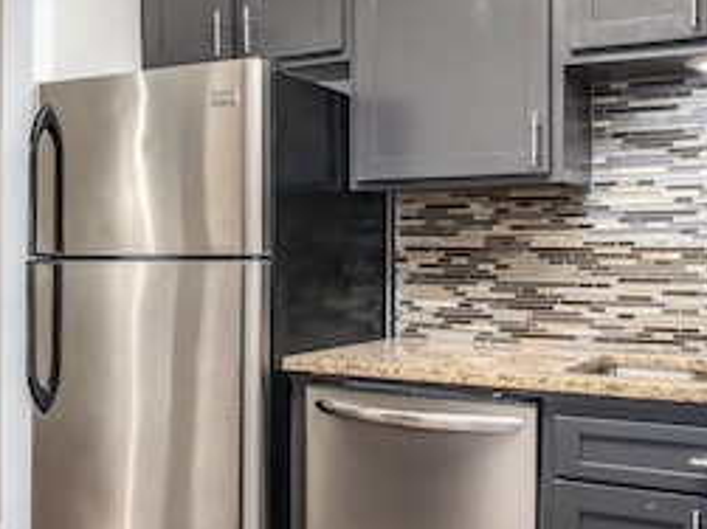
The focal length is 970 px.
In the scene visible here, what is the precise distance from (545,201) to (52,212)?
143 centimetres

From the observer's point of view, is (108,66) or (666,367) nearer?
(666,367)

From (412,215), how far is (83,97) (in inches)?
42.2

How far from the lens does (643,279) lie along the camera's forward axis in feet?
9.01

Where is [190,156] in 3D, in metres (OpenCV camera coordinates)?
(-0.42, -0.28, 2.52)

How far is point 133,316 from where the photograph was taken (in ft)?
8.53

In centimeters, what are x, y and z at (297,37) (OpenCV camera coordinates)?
(-17, -69, 294)

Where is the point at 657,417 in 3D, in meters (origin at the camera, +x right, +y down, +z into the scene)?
(0.66, 0.33, 2.09)

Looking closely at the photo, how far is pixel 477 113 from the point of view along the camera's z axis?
2636mm

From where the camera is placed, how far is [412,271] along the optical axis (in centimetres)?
310

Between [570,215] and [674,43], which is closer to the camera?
[674,43]

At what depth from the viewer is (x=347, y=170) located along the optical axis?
2.83 meters

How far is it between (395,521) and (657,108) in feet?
4.48

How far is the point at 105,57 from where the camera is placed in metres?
3.16

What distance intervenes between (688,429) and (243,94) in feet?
4.36

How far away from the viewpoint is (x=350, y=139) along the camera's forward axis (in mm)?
2826

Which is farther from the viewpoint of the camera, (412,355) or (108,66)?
(108,66)

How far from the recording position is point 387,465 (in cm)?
241

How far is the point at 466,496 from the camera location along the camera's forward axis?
2.30 meters

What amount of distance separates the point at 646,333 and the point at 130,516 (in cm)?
152

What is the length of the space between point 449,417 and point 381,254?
0.88 meters
